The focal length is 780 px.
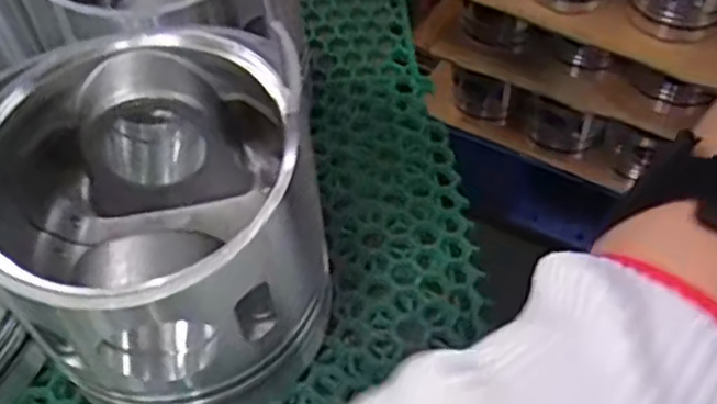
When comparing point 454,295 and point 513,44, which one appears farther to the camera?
point 513,44

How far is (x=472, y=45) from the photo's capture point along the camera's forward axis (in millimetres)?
919

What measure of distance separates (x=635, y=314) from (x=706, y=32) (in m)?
0.66

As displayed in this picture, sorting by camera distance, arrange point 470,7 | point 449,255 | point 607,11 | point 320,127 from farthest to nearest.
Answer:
point 470,7 → point 607,11 → point 320,127 → point 449,255

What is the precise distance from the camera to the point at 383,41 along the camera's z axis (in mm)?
381

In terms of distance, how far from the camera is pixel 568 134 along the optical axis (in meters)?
0.94

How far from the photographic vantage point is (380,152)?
33.4cm

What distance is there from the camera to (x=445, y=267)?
0.30 metres

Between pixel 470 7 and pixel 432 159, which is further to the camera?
pixel 470 7

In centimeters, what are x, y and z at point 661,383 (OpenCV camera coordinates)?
(6.7, 4.0, 17.5)

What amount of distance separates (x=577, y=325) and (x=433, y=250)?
121 mm

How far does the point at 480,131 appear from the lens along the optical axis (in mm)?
994

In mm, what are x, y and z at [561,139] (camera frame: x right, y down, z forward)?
(244, -74, 953)

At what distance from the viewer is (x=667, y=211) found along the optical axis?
213 mm

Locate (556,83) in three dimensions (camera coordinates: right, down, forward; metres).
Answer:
(0.225, -0.134, 0.904)

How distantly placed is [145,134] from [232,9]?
0.194 feet

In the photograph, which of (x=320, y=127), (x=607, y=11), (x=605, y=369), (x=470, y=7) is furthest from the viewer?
(x=470, y=7)

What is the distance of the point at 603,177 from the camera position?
3.141ft

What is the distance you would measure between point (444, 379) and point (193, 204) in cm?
12.7

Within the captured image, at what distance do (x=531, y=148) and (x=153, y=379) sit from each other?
2.658ft

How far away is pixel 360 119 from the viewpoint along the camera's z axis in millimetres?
345

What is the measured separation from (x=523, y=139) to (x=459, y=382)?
0.82 meters

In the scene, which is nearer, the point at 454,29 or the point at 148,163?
the point at 148,163
